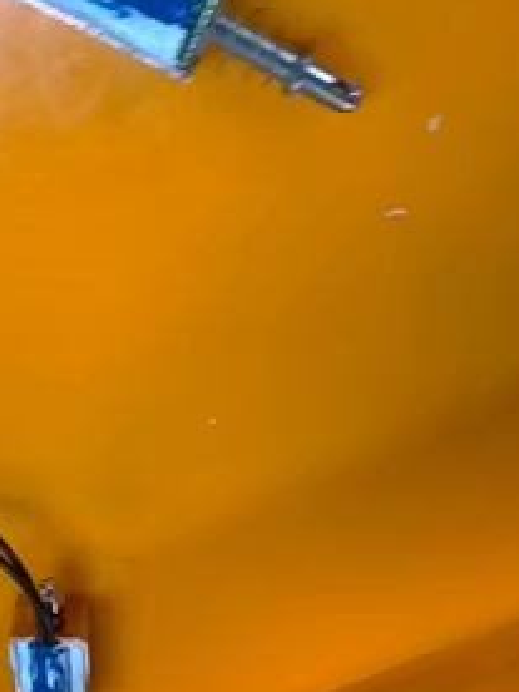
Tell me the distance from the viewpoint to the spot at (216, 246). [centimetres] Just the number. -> 16.9
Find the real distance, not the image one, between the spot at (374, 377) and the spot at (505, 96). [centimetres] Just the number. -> 5.1
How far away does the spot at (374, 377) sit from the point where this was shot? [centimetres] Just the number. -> 17.9
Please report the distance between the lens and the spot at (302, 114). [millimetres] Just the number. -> 159
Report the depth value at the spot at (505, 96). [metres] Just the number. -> 0.157
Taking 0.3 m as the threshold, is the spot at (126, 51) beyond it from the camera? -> no
